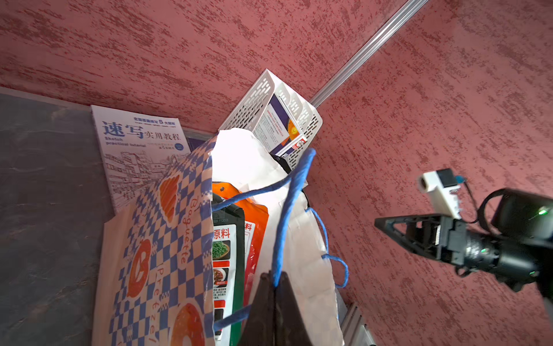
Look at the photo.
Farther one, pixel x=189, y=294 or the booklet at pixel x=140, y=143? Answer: the booklet at pixel x=140, y=143
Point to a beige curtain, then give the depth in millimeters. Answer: no beige curtain in view
